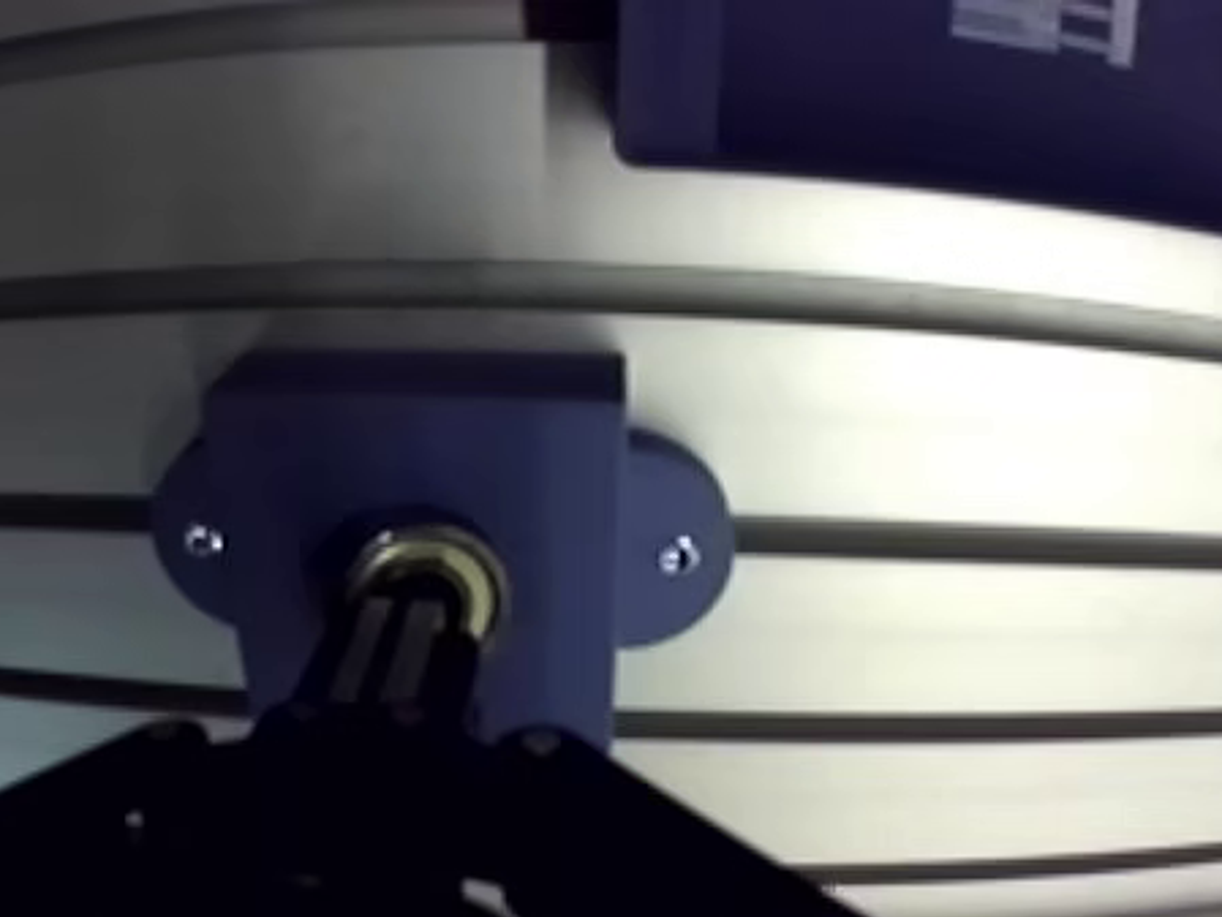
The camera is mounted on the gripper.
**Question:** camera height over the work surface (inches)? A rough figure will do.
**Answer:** 7

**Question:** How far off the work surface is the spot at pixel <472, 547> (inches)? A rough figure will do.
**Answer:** 1

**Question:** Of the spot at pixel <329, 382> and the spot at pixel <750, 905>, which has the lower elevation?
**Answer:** spot at pixel <329, 382>

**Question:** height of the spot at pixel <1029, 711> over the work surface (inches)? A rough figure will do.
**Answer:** 0

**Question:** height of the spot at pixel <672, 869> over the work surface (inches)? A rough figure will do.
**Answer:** 4

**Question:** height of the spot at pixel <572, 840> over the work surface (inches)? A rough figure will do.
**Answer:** 4

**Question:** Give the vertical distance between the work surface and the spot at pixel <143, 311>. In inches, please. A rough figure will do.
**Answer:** 0

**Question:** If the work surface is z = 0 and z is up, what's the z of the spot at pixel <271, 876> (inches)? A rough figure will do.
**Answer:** 5

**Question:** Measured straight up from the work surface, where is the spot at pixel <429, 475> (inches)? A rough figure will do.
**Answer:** 1

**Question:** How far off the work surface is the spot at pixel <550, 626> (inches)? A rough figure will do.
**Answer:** 1

